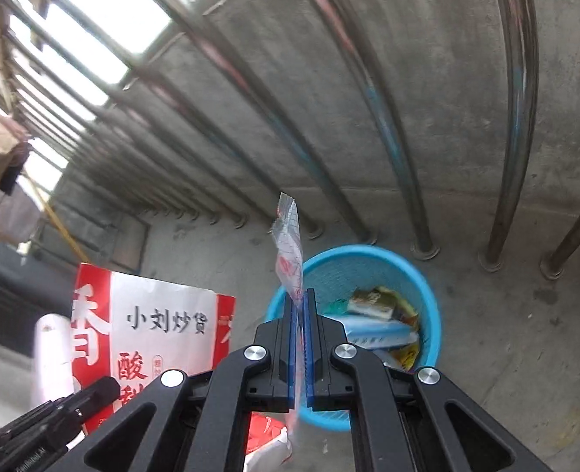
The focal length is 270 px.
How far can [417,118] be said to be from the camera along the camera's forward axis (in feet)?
1.20

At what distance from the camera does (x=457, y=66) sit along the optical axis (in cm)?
24.8

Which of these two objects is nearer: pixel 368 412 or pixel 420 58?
pixel 368 412

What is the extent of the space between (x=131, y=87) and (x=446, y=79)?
0.56 metres

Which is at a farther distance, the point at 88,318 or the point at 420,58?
the point at 420,58

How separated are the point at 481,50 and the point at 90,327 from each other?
482mm

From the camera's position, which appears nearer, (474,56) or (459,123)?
(474,56)

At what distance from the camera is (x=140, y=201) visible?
1.34 metres

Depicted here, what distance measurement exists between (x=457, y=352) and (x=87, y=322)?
517 millimetres

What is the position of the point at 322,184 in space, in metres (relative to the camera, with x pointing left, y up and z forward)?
(-0.054, 0.085, 0.435)

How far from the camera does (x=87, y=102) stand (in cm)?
46.4

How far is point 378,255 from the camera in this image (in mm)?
322

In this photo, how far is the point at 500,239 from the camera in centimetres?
33.5

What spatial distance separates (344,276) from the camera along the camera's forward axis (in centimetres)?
40.3

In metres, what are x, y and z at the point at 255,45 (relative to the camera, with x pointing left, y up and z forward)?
(0.058, 0.305, 0.344)

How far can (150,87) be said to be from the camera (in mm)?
330

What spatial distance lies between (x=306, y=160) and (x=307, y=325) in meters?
0.33

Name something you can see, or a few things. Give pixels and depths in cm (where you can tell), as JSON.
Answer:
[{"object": "clear packet", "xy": [289, 247]}, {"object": "blue basket", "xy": [428, 291], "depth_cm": 26.9}]
